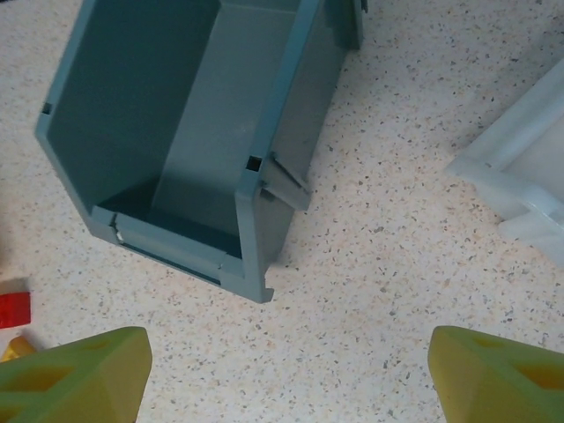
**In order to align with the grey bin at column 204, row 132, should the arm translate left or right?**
left

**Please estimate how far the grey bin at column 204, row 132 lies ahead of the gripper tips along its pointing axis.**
23.7 cm

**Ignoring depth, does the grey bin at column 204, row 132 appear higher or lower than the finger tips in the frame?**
higher

